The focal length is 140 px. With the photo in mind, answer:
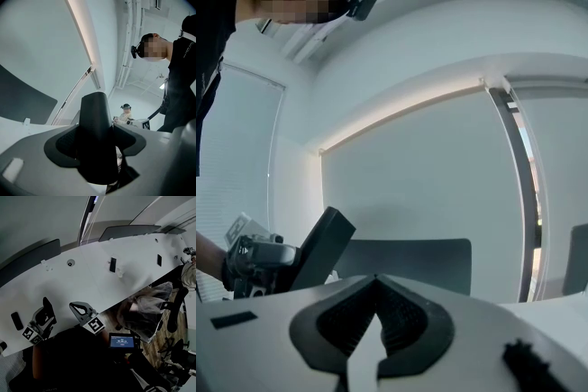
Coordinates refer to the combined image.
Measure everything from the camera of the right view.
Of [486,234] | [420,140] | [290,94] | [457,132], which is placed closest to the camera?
[486,234]

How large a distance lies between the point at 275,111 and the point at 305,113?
0.902ft

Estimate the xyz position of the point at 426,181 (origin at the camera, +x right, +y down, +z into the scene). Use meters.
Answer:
(0.176, -0.073, 0.676)

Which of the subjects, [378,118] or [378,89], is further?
[378,118]

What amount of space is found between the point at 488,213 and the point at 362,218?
0.68 meters

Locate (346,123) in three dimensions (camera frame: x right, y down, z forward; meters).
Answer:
(-0.297, -0.496, 0.844)

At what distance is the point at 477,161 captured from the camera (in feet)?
1.92

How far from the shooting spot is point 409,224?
69.5 cm

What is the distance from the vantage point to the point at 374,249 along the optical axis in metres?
0.59

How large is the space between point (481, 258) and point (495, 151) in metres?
0.49

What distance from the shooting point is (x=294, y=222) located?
83.0 cm

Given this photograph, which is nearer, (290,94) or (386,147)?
(386,147)

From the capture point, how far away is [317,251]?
0.474 feet

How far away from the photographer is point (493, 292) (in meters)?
0.48

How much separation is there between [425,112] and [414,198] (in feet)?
1.62

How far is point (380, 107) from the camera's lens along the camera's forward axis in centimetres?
76.0

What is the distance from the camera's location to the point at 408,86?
641 millimetres
